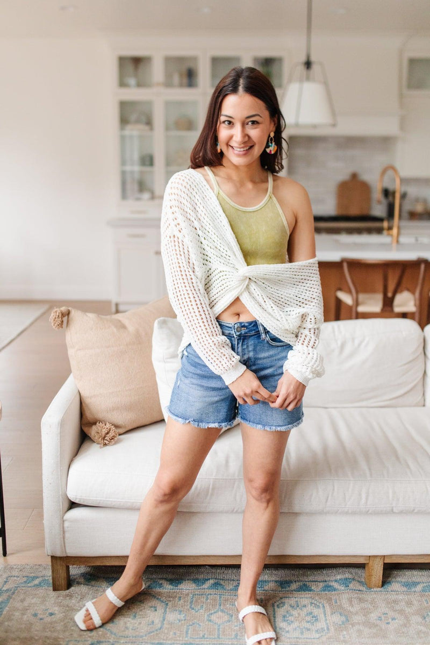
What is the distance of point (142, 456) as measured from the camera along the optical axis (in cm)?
183

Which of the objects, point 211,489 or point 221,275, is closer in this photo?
point 221,275

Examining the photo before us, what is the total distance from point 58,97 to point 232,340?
5336mm

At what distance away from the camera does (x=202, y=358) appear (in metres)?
1.44

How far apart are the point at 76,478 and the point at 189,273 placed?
733mm

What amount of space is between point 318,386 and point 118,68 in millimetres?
4542

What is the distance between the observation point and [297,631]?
165cm

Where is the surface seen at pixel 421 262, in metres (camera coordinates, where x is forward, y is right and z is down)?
(3.31, 1.11, -0.33)

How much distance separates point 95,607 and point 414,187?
561cm

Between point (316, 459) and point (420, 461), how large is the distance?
0.31 metres

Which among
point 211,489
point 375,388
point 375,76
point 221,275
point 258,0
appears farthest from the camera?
point 375,76

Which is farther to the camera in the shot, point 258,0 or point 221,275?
point 258,0

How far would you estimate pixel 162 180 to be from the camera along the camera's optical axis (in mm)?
5977

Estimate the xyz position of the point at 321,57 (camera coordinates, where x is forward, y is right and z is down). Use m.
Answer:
(5.66, 0.98, -2.45)

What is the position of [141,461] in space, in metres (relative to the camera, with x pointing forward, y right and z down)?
(1.80, -0.22, 0.41)

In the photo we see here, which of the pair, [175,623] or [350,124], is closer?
[175,623]

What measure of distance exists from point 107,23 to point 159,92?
0.73 m

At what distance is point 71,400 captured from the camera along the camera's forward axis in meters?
1.86

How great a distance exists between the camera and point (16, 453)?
9.11 feet

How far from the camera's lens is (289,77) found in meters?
5.45

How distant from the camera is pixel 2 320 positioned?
5469 mm

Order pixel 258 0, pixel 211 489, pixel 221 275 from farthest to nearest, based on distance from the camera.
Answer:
pixel 258 0 → pixel 211 489 → pixel 221 275

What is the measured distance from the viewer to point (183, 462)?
1.56 m
